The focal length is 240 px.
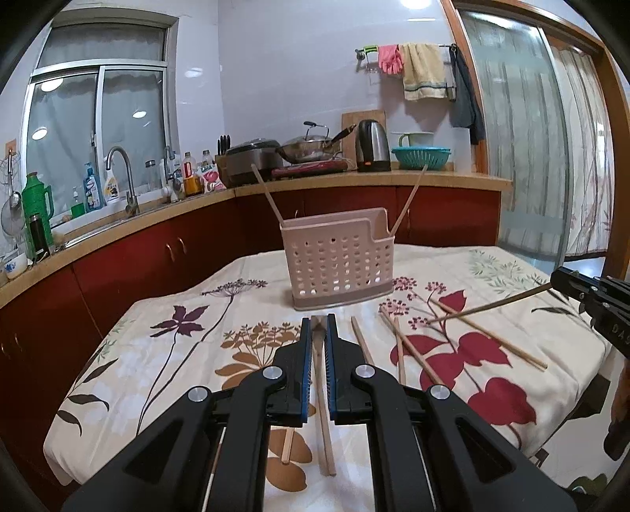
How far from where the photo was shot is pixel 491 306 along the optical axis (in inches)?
12.55

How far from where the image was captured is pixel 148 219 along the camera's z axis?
66.2 cm

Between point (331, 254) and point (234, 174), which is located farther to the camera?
point (234, 174)

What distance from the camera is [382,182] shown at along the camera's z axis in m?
0.76

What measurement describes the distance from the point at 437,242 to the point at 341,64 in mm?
1183

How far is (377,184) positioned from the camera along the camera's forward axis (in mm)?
768

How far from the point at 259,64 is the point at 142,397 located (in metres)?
1.90

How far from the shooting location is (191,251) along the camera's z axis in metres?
0.86

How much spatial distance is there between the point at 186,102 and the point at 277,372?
1845mm

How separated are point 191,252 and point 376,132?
87.5 cm

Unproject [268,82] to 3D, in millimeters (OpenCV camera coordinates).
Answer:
(-329, -1247, 1283)

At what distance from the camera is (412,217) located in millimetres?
772

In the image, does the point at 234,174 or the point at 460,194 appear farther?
the point at 234,174

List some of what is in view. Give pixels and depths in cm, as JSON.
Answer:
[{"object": "kettle", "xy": [372, 146], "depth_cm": 86.1}, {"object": "pink perforated utensil holder", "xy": [341, 262], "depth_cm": 38.3}, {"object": "red-cabinet counter", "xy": [157, 244], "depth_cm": 71.0}]

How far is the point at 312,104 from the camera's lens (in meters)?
1.25

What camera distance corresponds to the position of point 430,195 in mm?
712

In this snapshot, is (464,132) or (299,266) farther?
(464,132)

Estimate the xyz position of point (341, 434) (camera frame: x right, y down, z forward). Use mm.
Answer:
(25, 167, 194)
